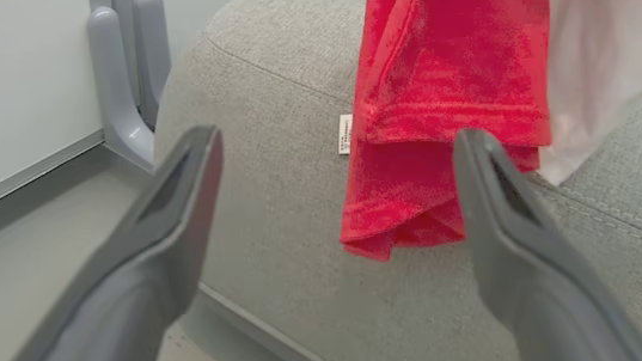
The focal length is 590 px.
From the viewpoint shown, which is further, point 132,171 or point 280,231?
point 132,171

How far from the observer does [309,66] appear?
0.38m

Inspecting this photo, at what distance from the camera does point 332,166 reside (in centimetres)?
37.9

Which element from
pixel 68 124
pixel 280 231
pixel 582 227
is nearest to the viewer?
pixel 582 227

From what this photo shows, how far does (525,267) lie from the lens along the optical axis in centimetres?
8.6

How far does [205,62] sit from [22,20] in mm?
298

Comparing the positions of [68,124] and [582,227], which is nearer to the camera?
[582,227]

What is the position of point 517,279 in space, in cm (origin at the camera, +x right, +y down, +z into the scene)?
(2.9, 1.5, 8.8)

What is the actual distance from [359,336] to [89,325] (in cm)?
36.3

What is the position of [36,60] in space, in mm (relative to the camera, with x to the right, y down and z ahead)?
(-307, -130, 627)

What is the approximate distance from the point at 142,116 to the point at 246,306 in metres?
0.38

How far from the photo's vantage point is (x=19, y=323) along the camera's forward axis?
55.5cm

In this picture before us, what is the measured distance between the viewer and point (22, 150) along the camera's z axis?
0.67 m

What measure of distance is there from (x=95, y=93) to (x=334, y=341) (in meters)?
0.45

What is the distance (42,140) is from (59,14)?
0.15 metres

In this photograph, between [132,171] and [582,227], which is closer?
[582,227]

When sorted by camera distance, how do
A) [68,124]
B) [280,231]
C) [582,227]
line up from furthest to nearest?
[68,124]
[280,231]
[582,227]

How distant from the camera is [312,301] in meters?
0.43

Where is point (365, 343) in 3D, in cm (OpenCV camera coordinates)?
(3.2, 11.6, 42.3)

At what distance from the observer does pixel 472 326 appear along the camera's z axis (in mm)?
359

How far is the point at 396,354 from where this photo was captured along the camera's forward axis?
16.12 inches

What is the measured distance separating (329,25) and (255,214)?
0.14 meters

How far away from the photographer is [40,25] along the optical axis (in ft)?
2.00
